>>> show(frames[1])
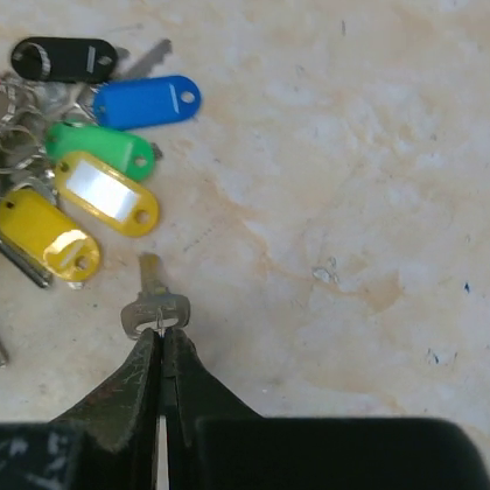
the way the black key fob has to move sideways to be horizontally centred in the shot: right.
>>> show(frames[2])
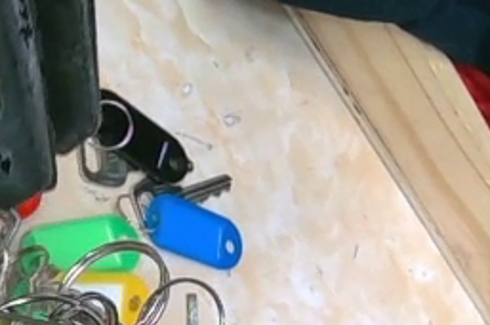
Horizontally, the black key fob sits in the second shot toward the left.
